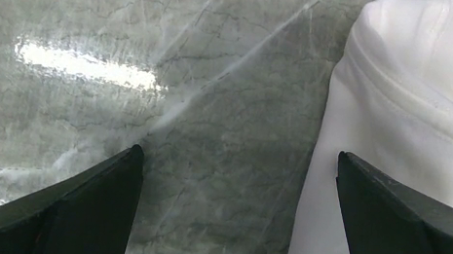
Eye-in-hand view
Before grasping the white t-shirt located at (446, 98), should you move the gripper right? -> Yes
